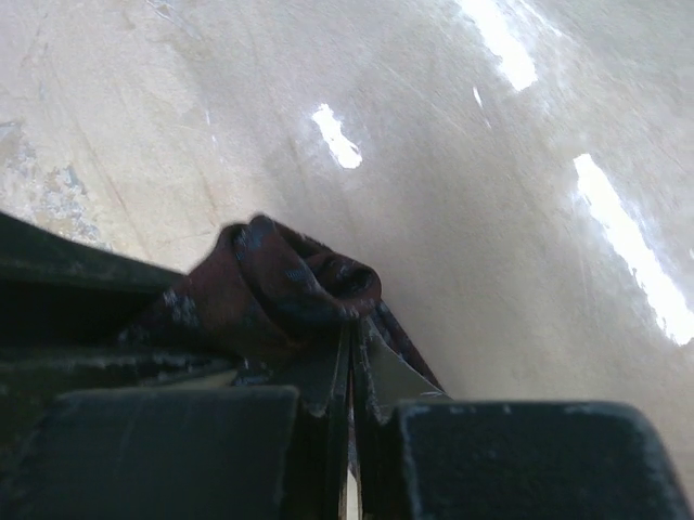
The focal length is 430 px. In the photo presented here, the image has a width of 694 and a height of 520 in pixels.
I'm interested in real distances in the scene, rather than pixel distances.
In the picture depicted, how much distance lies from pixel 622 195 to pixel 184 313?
12.6 cm

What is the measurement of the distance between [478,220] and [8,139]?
0.236m

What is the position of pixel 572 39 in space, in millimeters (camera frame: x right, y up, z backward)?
(64, 67, -124)

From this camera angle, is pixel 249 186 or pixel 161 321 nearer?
pixel 161 321

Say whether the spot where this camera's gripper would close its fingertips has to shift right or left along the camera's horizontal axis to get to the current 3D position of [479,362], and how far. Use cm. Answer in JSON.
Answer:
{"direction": "right", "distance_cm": 4.6}

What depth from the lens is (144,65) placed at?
0.178 meters

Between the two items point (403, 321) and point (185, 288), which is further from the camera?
point (403, 321)

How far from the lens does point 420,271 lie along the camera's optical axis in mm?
155

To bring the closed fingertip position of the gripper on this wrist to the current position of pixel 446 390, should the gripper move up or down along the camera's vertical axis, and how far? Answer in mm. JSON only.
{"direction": "down", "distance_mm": 29}

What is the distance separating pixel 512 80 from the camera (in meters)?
0.132

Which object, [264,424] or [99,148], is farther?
[99,148]

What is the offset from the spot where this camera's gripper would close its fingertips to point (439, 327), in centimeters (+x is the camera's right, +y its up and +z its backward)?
(3.2, -0.4, -0.7)

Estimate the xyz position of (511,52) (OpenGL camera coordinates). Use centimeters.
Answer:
(4.8, 6.6, -13.0)

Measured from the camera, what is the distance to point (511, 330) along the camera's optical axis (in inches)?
5.80

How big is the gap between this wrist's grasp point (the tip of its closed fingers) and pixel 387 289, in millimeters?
19

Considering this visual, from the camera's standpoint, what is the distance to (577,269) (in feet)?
0.447

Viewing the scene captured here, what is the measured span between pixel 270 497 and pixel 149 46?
198 mm

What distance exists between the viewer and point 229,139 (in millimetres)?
171

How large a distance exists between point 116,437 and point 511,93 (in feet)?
0.455

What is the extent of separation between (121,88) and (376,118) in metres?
0.118

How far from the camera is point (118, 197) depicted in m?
0.198

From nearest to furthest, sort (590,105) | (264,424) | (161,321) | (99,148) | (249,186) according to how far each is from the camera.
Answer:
(264,424) → (161,321) → (590,105) → (249,186) → (99,148)

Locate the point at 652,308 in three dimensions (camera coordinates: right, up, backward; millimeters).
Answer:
(92, -13, -131)

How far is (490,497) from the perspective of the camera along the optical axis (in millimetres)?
29

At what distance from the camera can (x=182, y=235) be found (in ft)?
0.620

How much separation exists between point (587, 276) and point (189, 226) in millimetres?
157

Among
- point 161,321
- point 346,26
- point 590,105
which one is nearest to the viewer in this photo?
point 161,321
